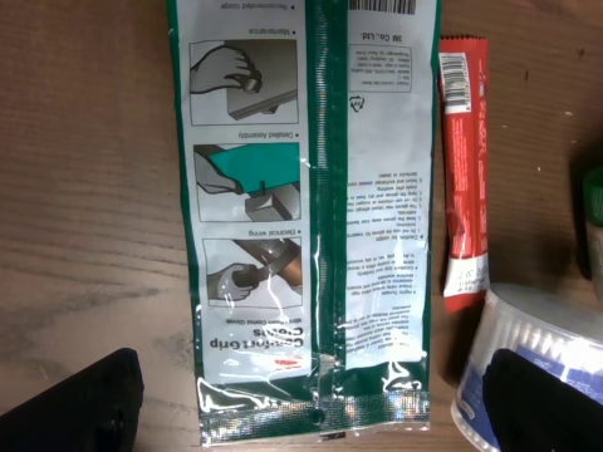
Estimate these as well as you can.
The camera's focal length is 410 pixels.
Question: Between the point at (94,377) and the point at (479,227), what's closest to the camera?
Answer: The point at (94,377).

Question: Q: distance between the point at (94,377) and the point at (104,244)? Give it in centimetres.
Answer: 15.2 centimeters.

Question: What is the true 3D distance from the point at (274,124) to the point at (506,97)? Give it in centimetres.
Answer: 14.1 centimeters.

Question: In this picture, how far from the camera is the point at (104,244)? Give it in centimetres.
Answer: 21.4 centimeters.

Question: Which is the more faraway one, the point at (274,124) or the point at (506,97)?
Answer: The point at (506,97).

